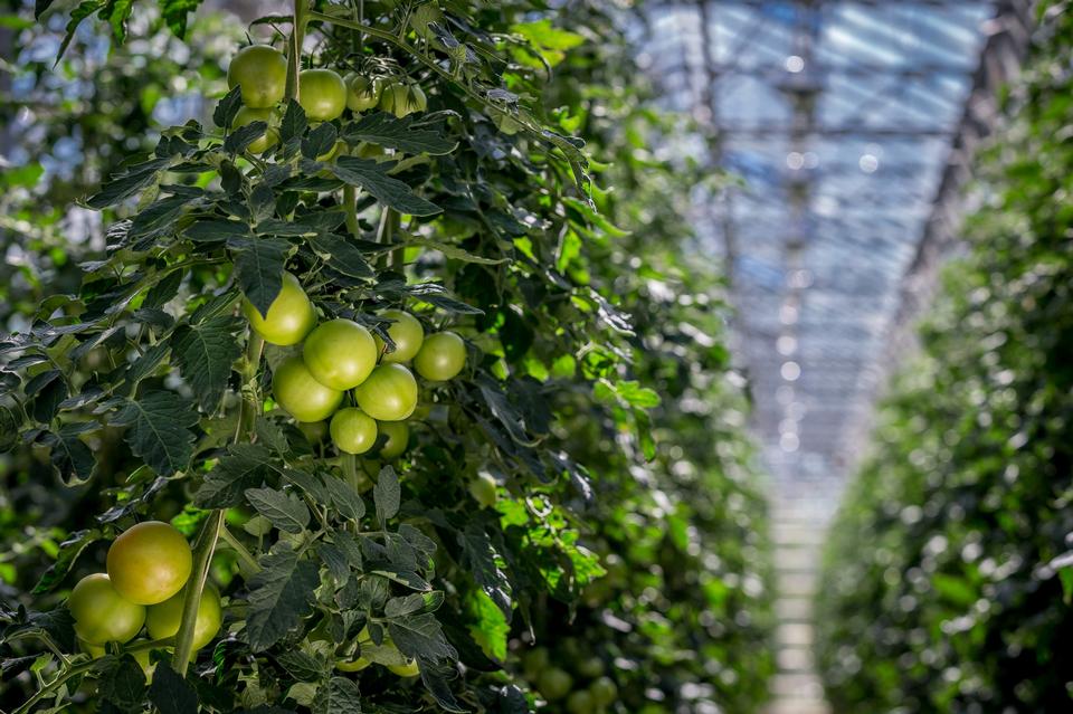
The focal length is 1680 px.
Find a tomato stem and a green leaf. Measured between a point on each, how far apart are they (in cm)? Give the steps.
Tomato stem: at (197, 589), depth ≈ 137.1 cm
Green leaf: at (279, 596), depth ≈ 129.3 cm
Offset across the image ≈ 8.0 cm
Depth offset = 137.1 - 129.3 = 7.8 cm
Distance = √(offset across the image² + depth offset²) = √(8.0² + 7.8²) = 11.2 cm
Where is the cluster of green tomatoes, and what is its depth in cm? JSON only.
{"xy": [352, 369], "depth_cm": 137.0}
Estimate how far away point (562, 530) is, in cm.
179.2
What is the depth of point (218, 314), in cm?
137.1
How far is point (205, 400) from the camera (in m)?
1.302
